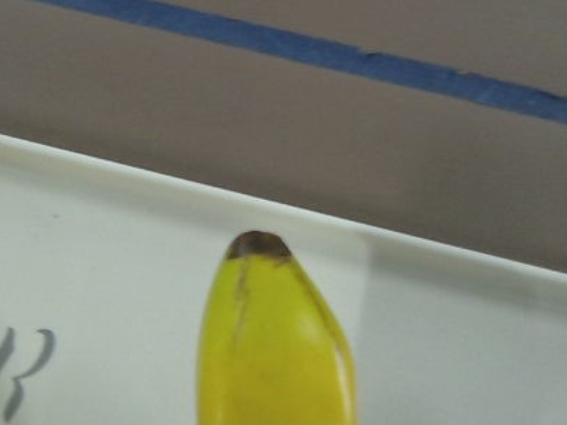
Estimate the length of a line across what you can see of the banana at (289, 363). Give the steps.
Real size ≈ 3.1 cm
Endpoints: (199, 363), (352, 363)
Size in pixels = 352 - 199 = 153 px
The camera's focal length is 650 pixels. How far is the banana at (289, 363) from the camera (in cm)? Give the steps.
Depth = focal length * real size / size in pixels = 650 * 3.1 / 153 = 13.2 cm
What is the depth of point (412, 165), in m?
0.21
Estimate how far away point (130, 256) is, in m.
0.21
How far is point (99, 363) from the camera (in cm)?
20.2
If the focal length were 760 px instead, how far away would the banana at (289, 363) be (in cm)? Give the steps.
Depth = focal length * real size / size in pixels = 760 * 3.1 / 153 = 15.4 cm
